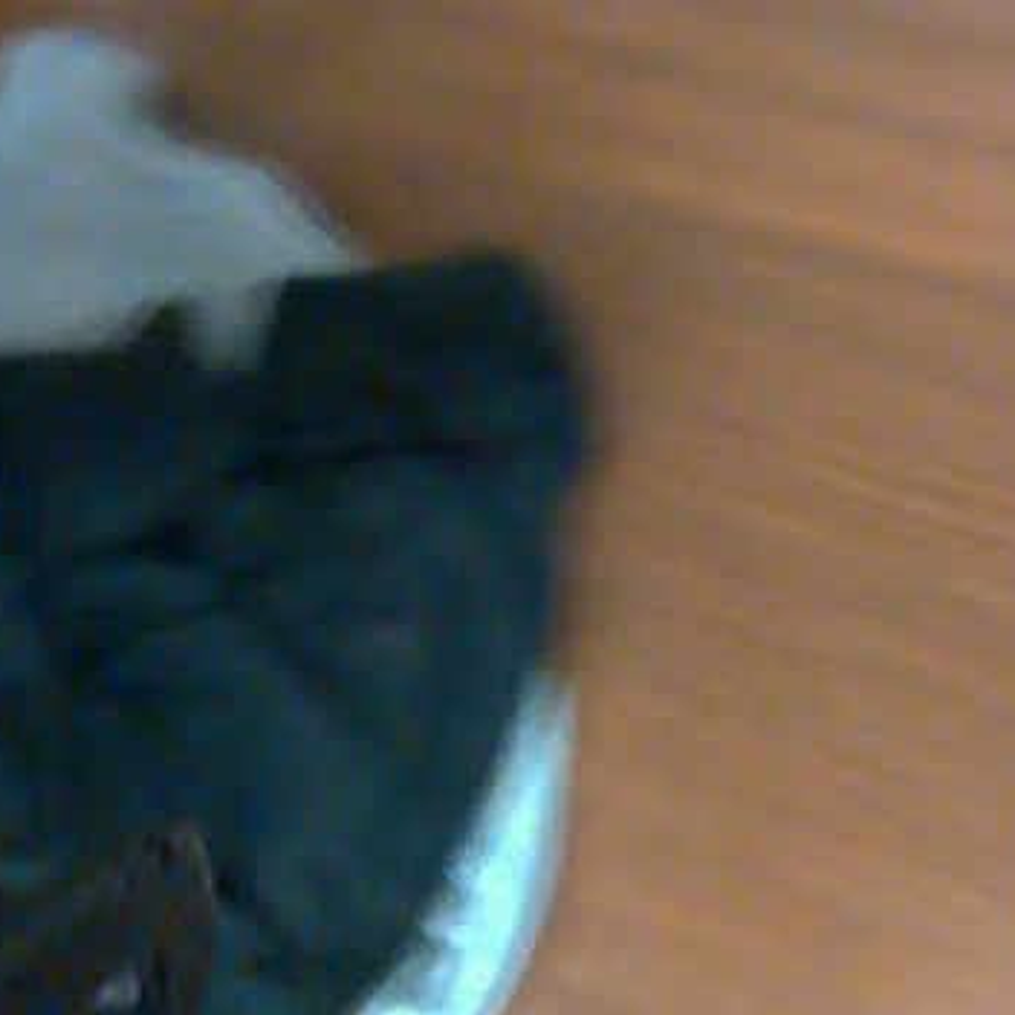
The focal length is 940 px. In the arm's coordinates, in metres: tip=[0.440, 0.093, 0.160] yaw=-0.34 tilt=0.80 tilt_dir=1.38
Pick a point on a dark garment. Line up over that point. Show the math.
Dark garment: at (227, 553)
Going straight down, the gripper lands at: (712, 848)
Offset right in the image ≈ -0.128 m
Offset up in the image ≈ 0.074 m
Image right, in the arm's axes = (cos(yaw), sin(yaw)) = (cos(-0.34), sin(-0.34)) = (0.943, -0.333)
Image up, in the arm's axes = (-sin(yaw), cos(yaw)) = (0.333, 0.943)
Move = offset right · image right + offset up · image up = -0.128 · (0.943, -0.333) + 0.074 · (0.333, 0.943) = (-0.096, 0.112) m
New position = tip + move = (0.440, 0.093) + (-0.096, 0.112) = (0.344, 0.205) m
Length of the move = √((-0.096)² + 0.112²) = 0.148 m
Lined up before moving (within 0.02 m)? 0.148 ≥ 0.02, so no
